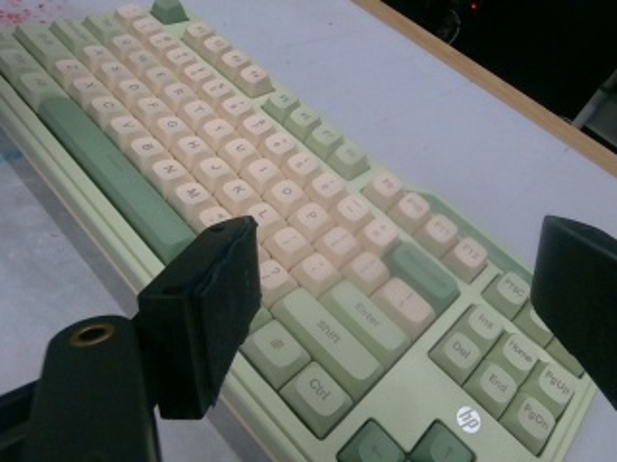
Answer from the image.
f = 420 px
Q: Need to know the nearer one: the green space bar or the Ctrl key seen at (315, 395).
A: The Ctrl key
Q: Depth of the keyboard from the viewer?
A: 6.9 in
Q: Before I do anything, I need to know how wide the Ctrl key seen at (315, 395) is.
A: 0.8 in
